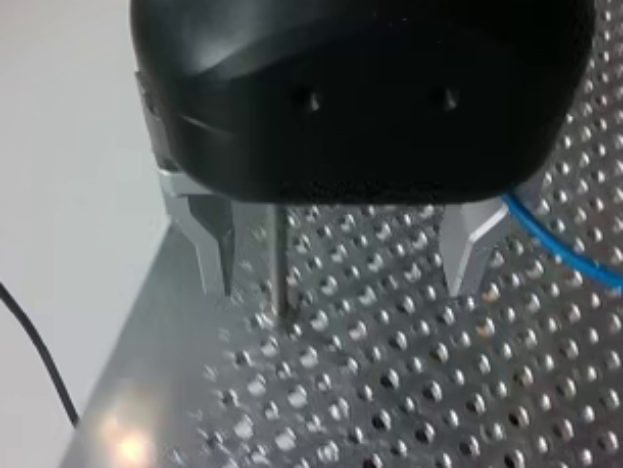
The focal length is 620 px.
Question: From the camera's point of view, which is nearer: the post at (280, 266) or the point at (117, 278)? Reply in plain English.
Answer: Going with the post at (280, 266).

Question: Determine whether the point at (188, 411) is positioned at a distance of less than 12cm from the camera.
Answer: nope

Question: What is the depth value of the point at (407, 293)? (Unit: centimeters) Reply in plain English.
Answer: I'd estimate 32cm.

Question: What's the depth to the point at (209, 325)? (Unit: centimeters) Reply in plain English.
Answer: Estimated at 31cm.

Question: the camera and the point at (509, 291) more than 10cm apart?
Answer: yep

Question: From where this photo was taken, how far away is the point at (348, 215)? (Unit: centimeters) Reply in plain English.
Answer: The point at (348, 215) sits about 34cm away.

Question: How far is the point at (336, 227) from where the picture was taken? (Unit: centimeters) Reply in plain English.
Answer: Maybe 34cm.

